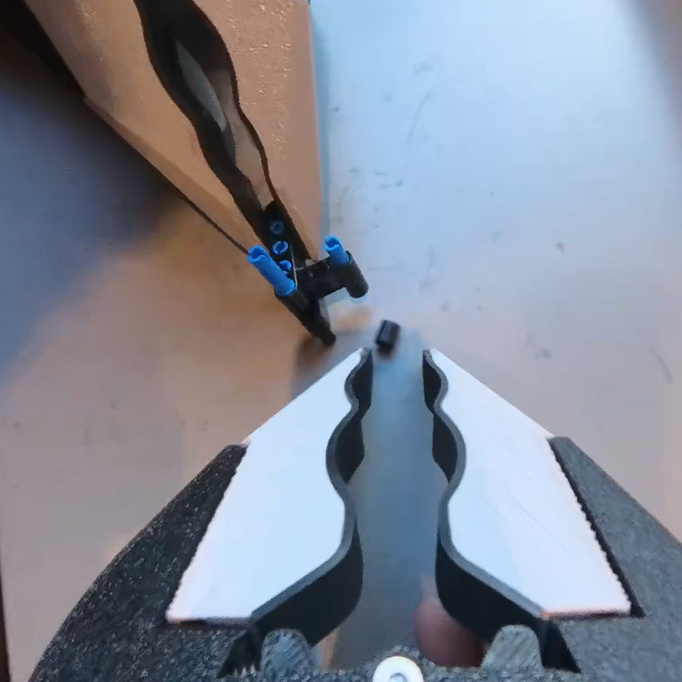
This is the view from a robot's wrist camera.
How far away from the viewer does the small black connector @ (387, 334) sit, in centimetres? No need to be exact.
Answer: Along the camera's viewing axis, the small black connector @ (387, 334) is 15cm out.
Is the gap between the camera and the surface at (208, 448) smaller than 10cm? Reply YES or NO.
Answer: NO
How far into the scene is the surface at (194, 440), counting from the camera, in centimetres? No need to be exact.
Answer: The surface at (194, 440) has a depth from the camera of 16cm.
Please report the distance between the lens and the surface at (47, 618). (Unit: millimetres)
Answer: Along the camera's viewing axis, the surface at (47, 618) is 143mm out.
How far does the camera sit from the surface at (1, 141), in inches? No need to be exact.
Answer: The distance between the lens and the surface at (1, 141) is 8in.
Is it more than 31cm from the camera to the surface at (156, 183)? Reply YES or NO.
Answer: NO
